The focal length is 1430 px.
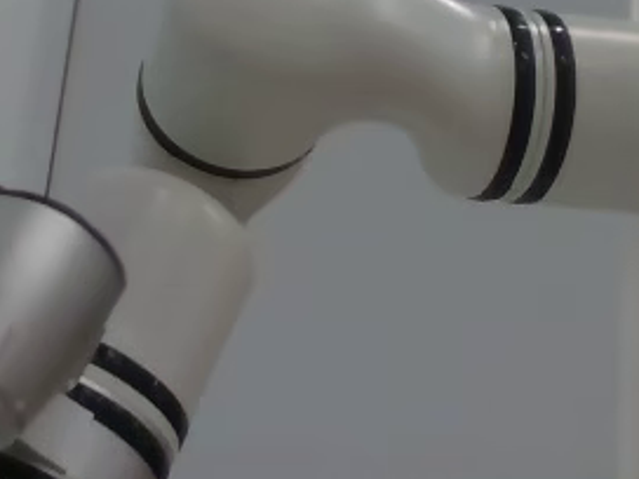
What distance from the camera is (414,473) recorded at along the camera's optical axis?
33.72 inches

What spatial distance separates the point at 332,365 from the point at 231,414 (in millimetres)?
71

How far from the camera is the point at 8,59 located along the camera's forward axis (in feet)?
3.040

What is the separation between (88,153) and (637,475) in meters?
0.408

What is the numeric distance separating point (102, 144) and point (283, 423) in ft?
0.775

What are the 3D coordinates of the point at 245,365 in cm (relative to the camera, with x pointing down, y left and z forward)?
(7.9, 4.6, 90.5)

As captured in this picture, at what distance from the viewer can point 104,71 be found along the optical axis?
3.262 ft

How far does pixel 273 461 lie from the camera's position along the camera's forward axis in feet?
2.899

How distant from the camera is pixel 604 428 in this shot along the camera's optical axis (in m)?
0.831

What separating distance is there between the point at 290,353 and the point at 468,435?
120 mm

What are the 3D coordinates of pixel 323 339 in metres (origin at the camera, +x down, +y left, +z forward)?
(0.061, -0.002, 0.894)

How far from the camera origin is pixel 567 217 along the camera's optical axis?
0.867 m

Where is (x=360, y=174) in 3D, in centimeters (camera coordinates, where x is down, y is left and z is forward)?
(-4.1, -2.6, 91.5)

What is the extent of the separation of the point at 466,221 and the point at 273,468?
190 mm

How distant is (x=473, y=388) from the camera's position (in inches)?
33.82

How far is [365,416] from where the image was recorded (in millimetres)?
873

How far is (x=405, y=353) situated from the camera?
876 millimetres
